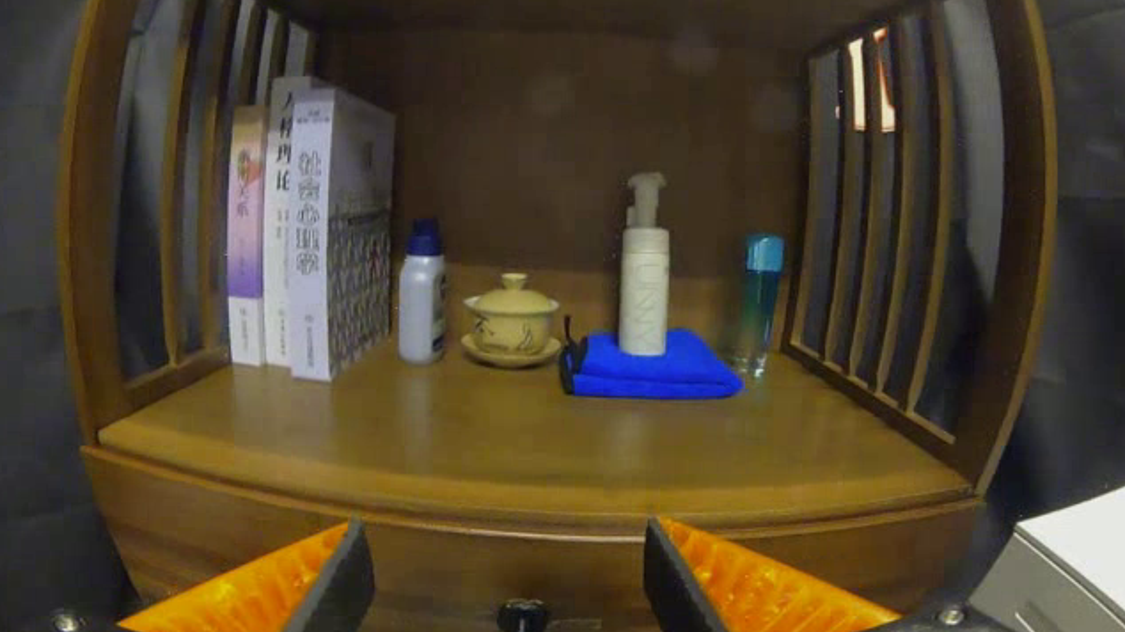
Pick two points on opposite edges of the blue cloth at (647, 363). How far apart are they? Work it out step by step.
Actual span ≈ 13.0 cm
Opposite edges: (563, 363), (724, 363)
Span in pixels = 724 - 563 = 161 px
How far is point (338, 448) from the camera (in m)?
0.32
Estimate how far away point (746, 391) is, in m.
0.44
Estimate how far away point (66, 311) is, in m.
0.26
